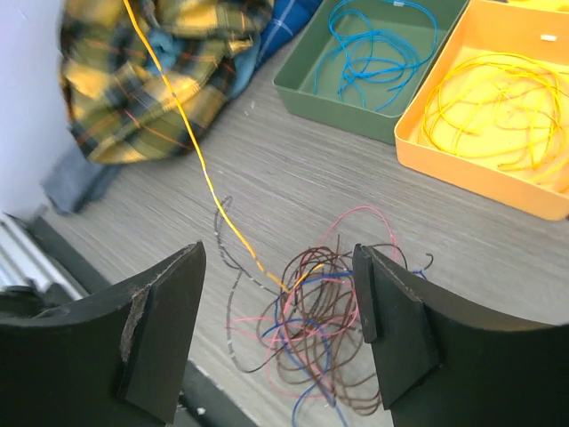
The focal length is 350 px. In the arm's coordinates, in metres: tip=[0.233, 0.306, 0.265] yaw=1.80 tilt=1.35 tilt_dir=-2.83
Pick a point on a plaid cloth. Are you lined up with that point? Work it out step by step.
Plaid cloth: at (125, 119)
Where the gripper would land if lowered vertically: (360, 331)
Offset right in the image: about -0.270 m
Offset up in the image: about 0.261 m
Image right, in the arm's axes = (cos(yaw), sin(yaw)) = (cos(1.80), sin(1.80)) = (-0.227, 0.974)
Image up, in the arm's axes = (-sin(yaw), cos(yaw)) = (-0.974, -0.227)
Move = offset right * image right + offset up * image up = -0.270 * (-0.227, 0.974) + 0.261 * (-0.974, -0.227) = (-0.193, -0.322) m
Target = tip + move = (0.233, 0.306) + (-0.193, -0.322) = (0.040, -0.016) m
Length of the move = sqrt((-0.193)^2 + (-0.322)^2) = 0.375 m
Lined up (within 0.02 m)? 0.375 >= 0.02, so no
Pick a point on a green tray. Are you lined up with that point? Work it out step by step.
Green tray: at (323, 107)
Where the gripper would land if lowered vertically: (360, 331)
Offset right in the image: about -0.017 m
Offset up in the image: about 0.261 m
Image right, in the arm's axes = (cos(yaw), sin(yaw)) = (cos(1.80), sin(1.80)) = (-0.227, 0.974)
Image up, in the arm's axes = (-sin(yaw), cos(yaw)) = (-0.974, -0.227)
Move = offset right * image right + offset up * image up = -0.017 * (-0.227, 0.974) + 0.261 * (-0.974, -0.227) = (-0.250, -0.076) m
Target = tip + move = (0.233, 0.306) + (-0.250, -0.076) = (-0.017, 0.230) m
Length of the move = sqrt((-0.250)^2 + (-0.076)^2) = 0.261 m
Lined up (within 0.02 m)? 0.261 >= 0.02, so no
